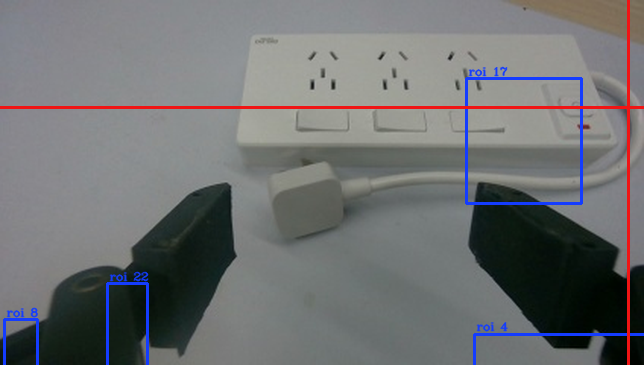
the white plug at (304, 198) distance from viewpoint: 16.4cm.
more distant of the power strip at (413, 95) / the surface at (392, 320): The power strip at (413, 95).
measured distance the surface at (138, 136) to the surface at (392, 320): 19.1cm.
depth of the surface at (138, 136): 21.5cm.
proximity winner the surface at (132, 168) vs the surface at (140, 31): The surface at (132, 168).
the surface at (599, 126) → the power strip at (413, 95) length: 10.3cm.
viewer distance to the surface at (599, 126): 18.2cm.
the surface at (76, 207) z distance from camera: 19.5cm.
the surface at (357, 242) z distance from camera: 18.3cm.
